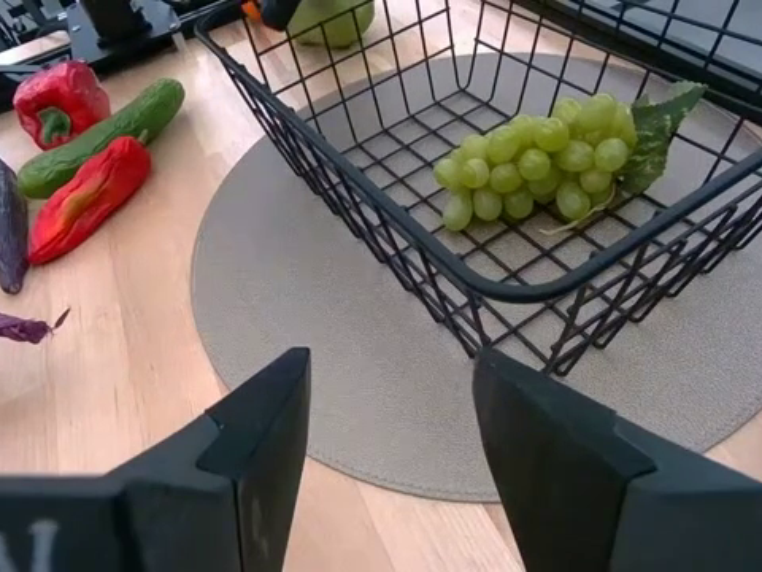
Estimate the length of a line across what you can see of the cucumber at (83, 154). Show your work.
Physical size ≈ 15.8 cm
Opposite edges: (22, 193), (182, 92)
Size in the image = √((182 - 22)² + (193 - 92)²) = 189 px
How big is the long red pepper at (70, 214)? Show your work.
Physical size ≈ 11.7 cm
Opposite edges: (29, 254), (141, 147)
Size in the image = √((141 - 29)² + (254 - 147)²) = 155 px
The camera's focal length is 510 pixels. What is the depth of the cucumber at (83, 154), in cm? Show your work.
Distance from the camera = focal length · physical size / size in the image = 510 · 15.8 / 189 = 42.6 cm
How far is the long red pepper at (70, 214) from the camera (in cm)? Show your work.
Distance from the camera = focal length · physical size / size in the image = 510 · 11.7 / 155 = 38.5 cm
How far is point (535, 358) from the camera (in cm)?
24.6
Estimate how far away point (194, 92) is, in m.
0.51
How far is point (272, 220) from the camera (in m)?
0.35
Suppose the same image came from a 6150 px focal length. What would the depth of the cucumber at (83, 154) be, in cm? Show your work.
Distance from the camera = focal length · physical size / size in the image = 6150 · 15.8 / 189 = 514.1 cm
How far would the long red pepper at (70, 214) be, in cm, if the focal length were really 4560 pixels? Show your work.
Distance from the camera = focal length · physical size / size in the image = 4560 · 11.7 / 155 = 344.2 cm
